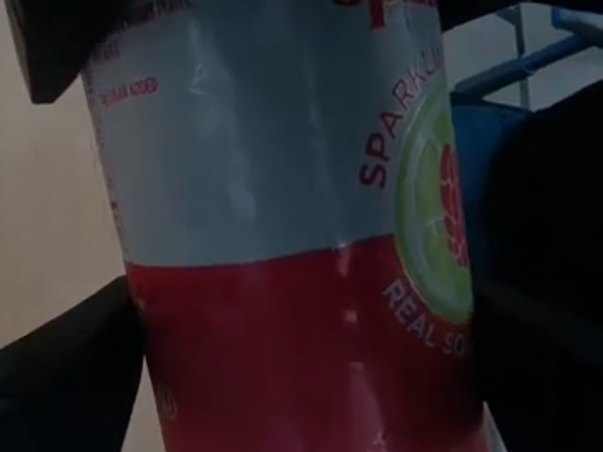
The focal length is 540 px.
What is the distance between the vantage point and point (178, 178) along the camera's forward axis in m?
0.07

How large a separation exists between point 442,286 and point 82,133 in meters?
0.20

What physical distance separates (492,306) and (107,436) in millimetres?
67

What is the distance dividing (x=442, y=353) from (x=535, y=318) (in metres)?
0.02

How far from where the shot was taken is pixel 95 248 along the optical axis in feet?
0.77

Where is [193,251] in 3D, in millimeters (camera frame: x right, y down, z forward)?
(-15, 4, 75)

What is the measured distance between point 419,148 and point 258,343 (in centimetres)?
3.6

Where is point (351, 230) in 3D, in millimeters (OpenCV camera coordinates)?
(7, 1, 74)

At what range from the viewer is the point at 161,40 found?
0.07 meters

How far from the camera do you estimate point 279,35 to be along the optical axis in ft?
0.23

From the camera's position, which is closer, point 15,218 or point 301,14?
point 301,14

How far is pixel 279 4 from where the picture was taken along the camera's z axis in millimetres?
68

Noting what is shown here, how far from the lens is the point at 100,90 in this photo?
7.6 cm

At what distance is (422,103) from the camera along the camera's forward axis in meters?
0.08

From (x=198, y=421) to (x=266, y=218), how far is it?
0.03m

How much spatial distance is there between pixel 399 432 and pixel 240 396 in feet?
0.08

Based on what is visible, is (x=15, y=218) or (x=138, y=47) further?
(x=15, y=218)

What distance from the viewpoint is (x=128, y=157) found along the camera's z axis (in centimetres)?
7.5

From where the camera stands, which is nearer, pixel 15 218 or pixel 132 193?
pixel 132 193

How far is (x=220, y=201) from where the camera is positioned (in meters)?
0.07

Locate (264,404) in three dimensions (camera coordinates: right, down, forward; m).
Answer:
(-0.005, 0.025, 0.077)
